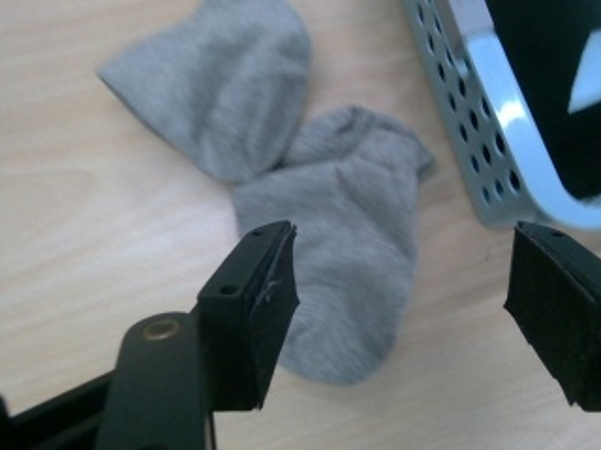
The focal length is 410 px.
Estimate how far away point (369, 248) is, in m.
0.191
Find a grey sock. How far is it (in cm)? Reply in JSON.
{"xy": [340, 188], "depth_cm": 19.2}
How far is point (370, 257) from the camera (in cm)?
19.0
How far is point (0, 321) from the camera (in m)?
0.178
